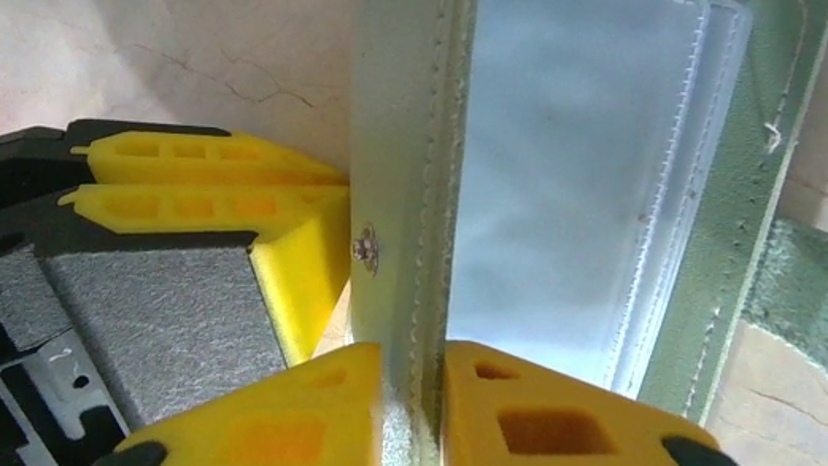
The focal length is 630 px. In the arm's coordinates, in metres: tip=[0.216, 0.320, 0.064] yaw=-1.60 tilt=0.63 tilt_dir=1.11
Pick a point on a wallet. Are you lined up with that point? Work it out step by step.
Wallet: pixel (577, 113)
Going straight down, the gripper lands at: (410, 375)
Error right in the picture: about 0.008 m
Error up in the picture: about 0.033 m
Picture right, in the arm's axes = (cos(yaw), sin(yaw)) = (cos(-1.60), sin(-1.60)) = (-0.029, -1.000)
Picture up, in the arm's axes = (-sin(yaw), cos(yaw)) = (1.000, -0.029)
Move = error right * picture right + error up * picture up = 0.008 * (-0.029, -1.000) + 0.033 * (1.000, -0.029) = (0.033, -0.009) m
Goal = tip + move = (0.216, 0.320) + (0.033, -0.009) = (0.249, 0.311) m
Distance to move = sqrt(0.033^2 + (-0.009)^2) = 0.034 m
Lined up (within 0.02 m)? 0.034 >= 0.02, so no
